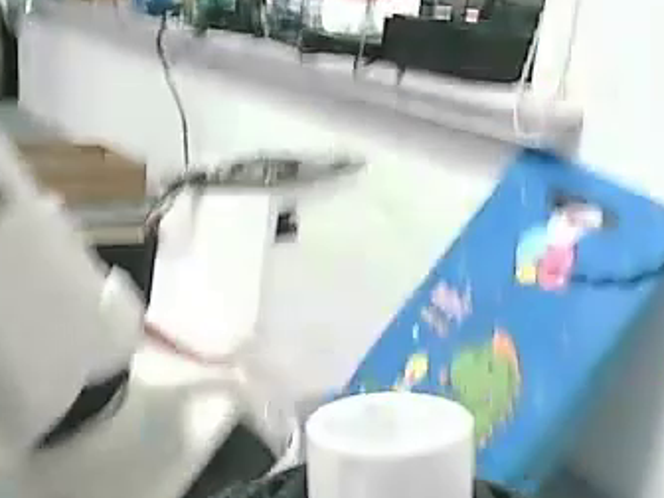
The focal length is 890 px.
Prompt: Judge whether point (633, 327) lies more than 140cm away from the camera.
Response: no

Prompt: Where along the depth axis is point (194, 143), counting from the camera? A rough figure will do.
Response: 124cm

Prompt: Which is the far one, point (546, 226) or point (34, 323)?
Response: point (546, 226)

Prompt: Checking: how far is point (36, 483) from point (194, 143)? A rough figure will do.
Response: 107cm

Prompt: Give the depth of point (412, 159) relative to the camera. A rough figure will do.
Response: 83cm

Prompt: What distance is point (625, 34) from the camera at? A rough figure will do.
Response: 63cm

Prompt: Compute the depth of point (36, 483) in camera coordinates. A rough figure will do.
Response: 19cm

